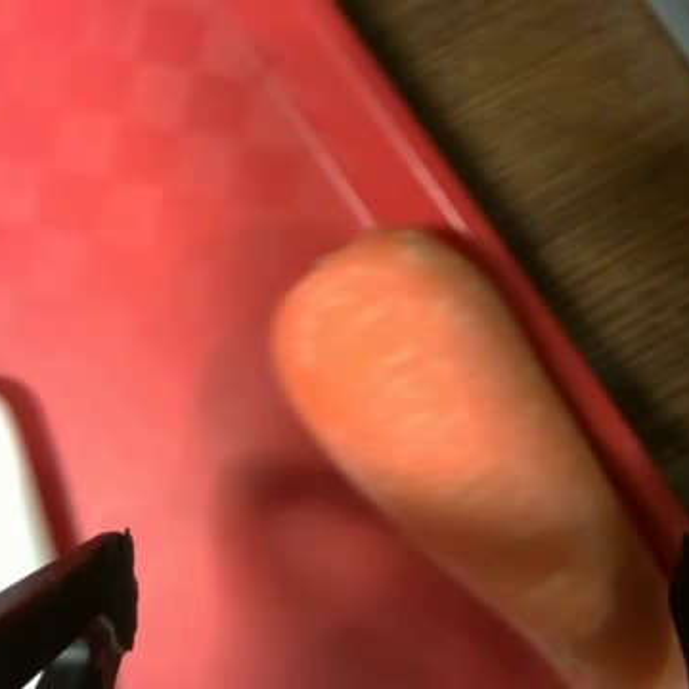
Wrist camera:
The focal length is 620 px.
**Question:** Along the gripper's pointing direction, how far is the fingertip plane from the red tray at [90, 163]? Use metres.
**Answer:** That'd be 0.057 metres.

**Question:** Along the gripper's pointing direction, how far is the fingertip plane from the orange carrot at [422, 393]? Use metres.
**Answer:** That'd be 0.008 metres.

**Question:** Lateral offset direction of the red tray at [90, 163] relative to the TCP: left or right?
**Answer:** Left, I think.

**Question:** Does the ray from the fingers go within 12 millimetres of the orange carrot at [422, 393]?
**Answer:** no

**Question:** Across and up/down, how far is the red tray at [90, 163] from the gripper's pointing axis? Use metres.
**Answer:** It's 0.063 metres left and 0.051 metres up.

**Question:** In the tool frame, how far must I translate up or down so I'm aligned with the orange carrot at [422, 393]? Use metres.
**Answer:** The gripper should go 0.026 metres up.

